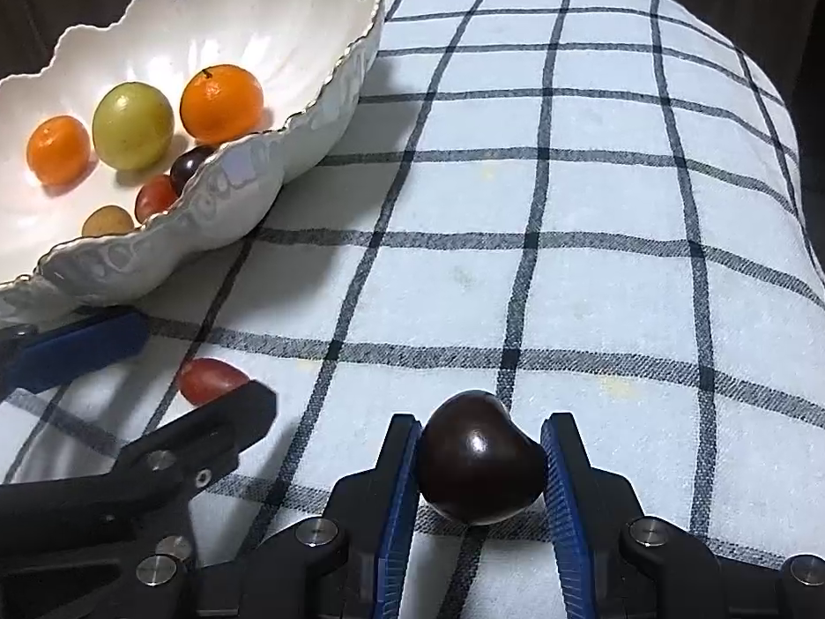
[request] Which direction would be a mistaken instruction for sliding from the red grape at pixel 211,379 over to the dark cherry at pixel 479,457 in this image, right or left?
[reply] Left
[request] If the robot exchanged the positions of the dark cherry at pixel 479,457 and the red grape at pixel 211,379, would the red grape at pixel 211,379 appear on the left or right of the dark cherry at pixel 479,457?
[reply] Right
